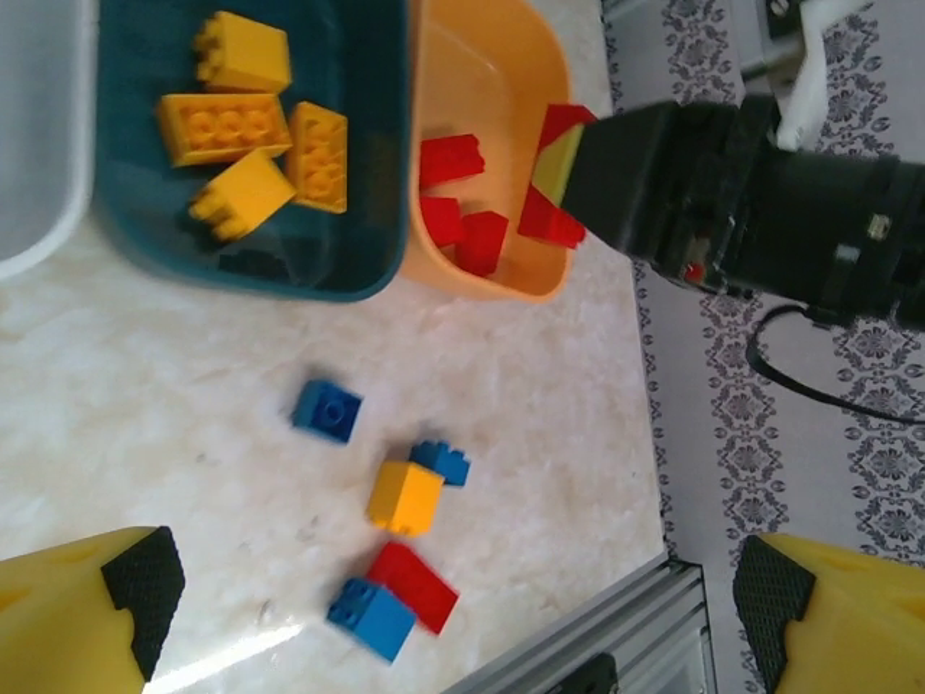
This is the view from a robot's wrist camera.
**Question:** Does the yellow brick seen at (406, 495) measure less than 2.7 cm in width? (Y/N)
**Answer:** N

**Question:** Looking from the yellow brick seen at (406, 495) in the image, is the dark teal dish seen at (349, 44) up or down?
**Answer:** up

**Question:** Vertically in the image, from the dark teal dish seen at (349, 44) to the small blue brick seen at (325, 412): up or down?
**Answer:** down

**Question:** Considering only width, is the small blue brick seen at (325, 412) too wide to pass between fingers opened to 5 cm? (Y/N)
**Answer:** N

